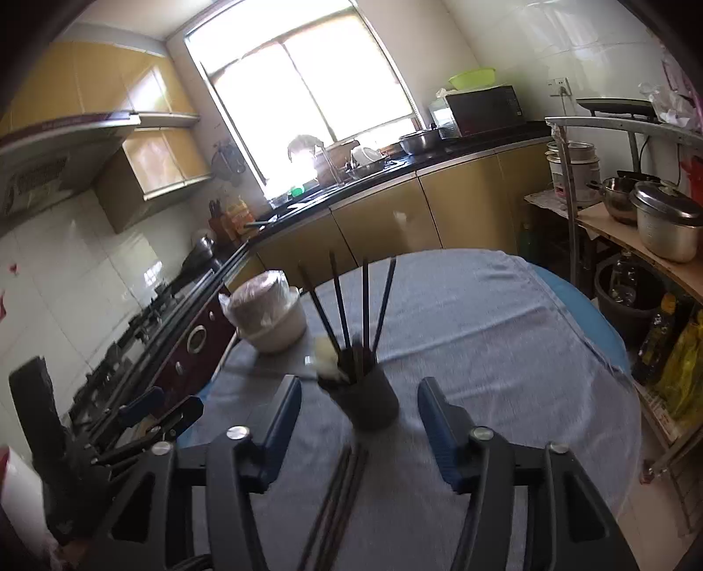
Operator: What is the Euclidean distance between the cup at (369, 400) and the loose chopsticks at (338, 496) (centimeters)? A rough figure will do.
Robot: 14 centimeters
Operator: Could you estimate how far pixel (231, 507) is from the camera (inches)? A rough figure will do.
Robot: 2 inches
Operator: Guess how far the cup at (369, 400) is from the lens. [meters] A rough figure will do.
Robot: 0.32 meters
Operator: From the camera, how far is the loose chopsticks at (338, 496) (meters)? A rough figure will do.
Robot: 0.29 meters
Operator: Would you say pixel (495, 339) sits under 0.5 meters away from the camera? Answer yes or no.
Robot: yes
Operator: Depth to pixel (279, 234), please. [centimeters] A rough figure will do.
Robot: 122 centimeters
